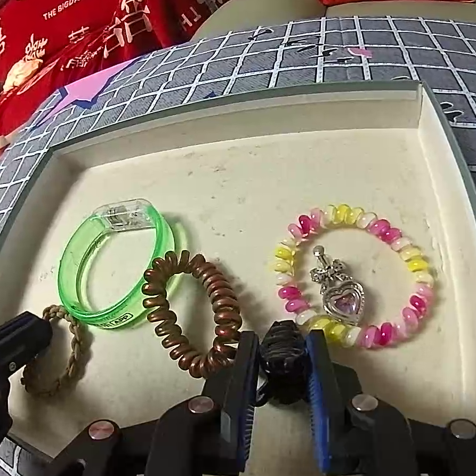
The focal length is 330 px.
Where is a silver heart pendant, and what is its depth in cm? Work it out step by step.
Position in the image: (340, 299)
Opposite edges: (321, 297), (349, 274)
Size in pixels = √((349 - 321)² + (297 - 274)²) = 36 px
Actual size ≈ 1.6 cm
Distance = focal length · actual size / size in pixels = 330 · 1.6 / 36 = 14.7 cm
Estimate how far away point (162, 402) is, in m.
0.13
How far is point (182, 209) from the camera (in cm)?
18.5
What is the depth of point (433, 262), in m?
0.14
